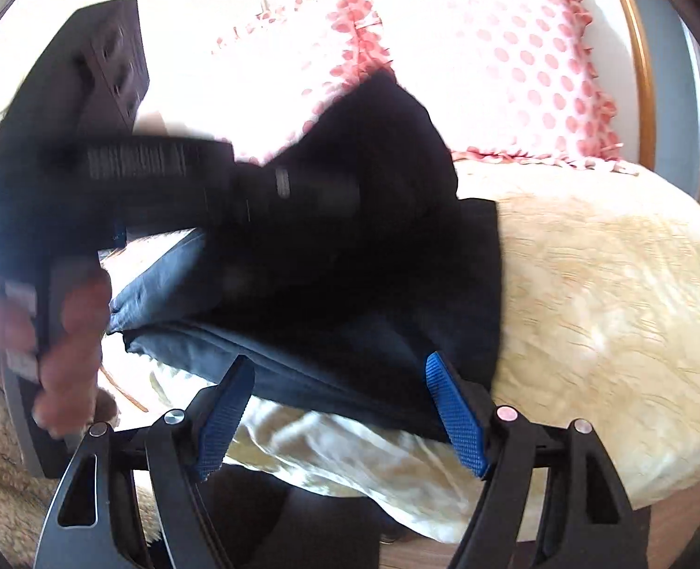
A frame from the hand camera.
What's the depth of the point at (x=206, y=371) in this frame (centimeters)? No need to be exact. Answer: about 17 cm
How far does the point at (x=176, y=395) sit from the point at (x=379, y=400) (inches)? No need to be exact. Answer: about 6 in
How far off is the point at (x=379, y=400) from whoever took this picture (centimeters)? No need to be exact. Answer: about 13 cm
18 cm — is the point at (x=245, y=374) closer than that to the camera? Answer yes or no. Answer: yes
